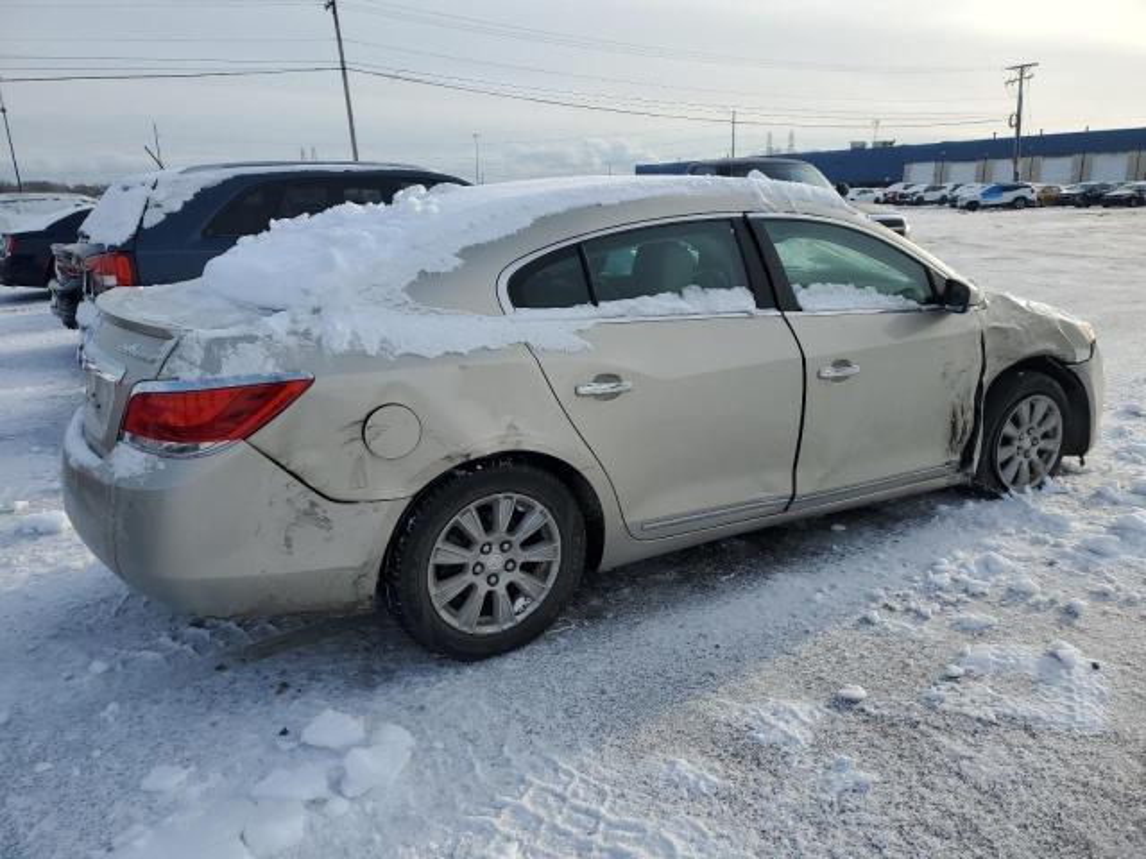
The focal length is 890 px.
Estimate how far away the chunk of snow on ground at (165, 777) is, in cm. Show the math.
Edges: (142, 779), (187, 779)
Real span ≈ 12.9 cm
Apparent span = 187 - 142 = 45 px
Distance from the camera = focal length · real span / apparent span = 890 · 12.9 / 45 = 255.1 cm
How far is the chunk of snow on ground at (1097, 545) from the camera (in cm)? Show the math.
Edges: (1079, 545), (1120, 545)
Real span ≈ 18.0 cm
Apparent span = 1120 - 1079 = 41 px
Distance from the camera = focal length · real span / apparent span = 890 · 18.0 / 41 = 390.7 cm
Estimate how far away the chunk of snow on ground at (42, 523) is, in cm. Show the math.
Edges: (16, 526), (68, 521)
Real span ≈ 26.2 cm
Apparent span = √((68 - 16)² + (526 - 521)²) = 52 px
Distance from the camera = focal length · real span / apparent span = 890 · 26.2 / 52 = 448.4 cm
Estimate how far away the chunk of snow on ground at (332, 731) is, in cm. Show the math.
Edges: (304, 727), (365, 736)
Real span ≈ 19.0 cm
Apparent span = √((365 - 304)² + (736 - 727)²) = 62 px
Distance from the camera = focal length · real span / apparent span = 890 · 19.0 / 62 = 272.7 cm
